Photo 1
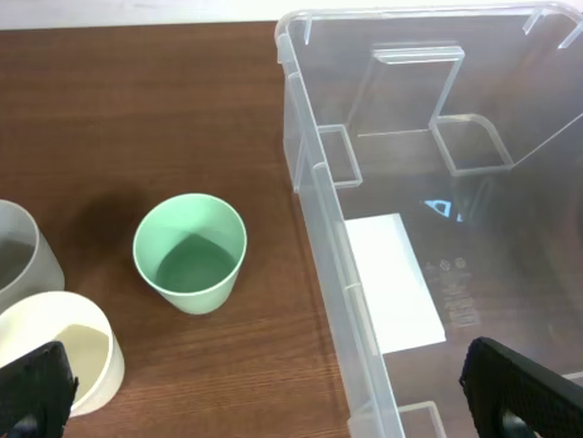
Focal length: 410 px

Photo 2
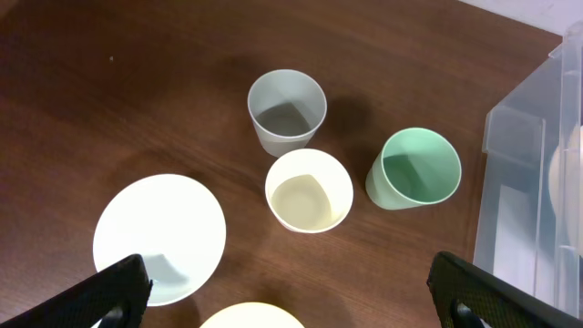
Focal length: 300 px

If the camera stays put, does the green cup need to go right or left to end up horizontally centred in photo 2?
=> Left
